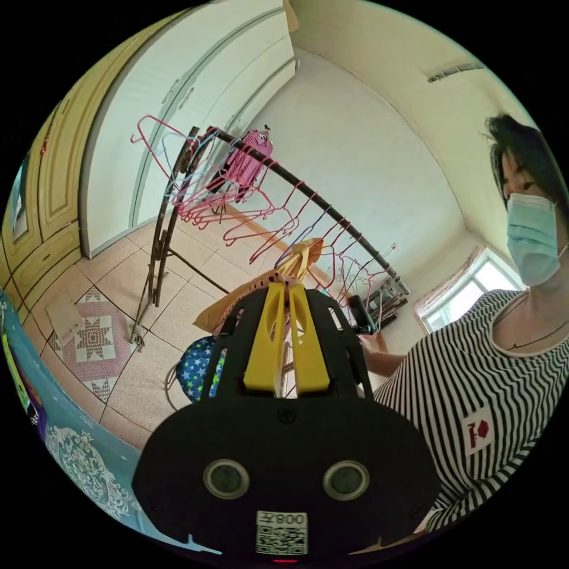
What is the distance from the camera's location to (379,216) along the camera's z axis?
8.835 feet

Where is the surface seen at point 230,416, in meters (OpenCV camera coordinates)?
(-0.019, 0.043, 0.045)

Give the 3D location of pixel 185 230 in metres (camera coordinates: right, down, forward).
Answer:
(-1.385, -0.821, 1.956)

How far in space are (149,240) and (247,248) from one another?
1.478 metres

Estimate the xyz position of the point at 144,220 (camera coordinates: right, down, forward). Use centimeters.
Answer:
(-179.4, -88.4, 153.3)

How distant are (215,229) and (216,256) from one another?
2.095ft

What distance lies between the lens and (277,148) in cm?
233.8

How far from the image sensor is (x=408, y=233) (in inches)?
106.58

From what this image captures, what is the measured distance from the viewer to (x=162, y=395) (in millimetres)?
867

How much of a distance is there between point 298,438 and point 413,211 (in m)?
3.734

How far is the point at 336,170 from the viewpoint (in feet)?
7.845

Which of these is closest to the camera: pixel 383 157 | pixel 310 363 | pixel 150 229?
pixel 310 363

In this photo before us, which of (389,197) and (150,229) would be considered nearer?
(150,229)

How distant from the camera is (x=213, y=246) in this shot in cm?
213.0

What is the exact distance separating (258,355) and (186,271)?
6.222 feet

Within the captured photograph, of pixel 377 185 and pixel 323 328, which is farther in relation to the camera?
pixel 377 185

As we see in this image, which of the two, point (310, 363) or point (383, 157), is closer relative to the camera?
point (310, 363)

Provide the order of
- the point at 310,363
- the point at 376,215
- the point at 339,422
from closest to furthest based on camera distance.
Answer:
the point at 339,422 → the point at 310,363 → the point at 376,215

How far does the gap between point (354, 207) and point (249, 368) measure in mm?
3324

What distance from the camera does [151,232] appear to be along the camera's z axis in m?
1.607

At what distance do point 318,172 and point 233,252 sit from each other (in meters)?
2.032

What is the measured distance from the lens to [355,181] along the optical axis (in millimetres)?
2425

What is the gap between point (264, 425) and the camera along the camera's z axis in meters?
0.044
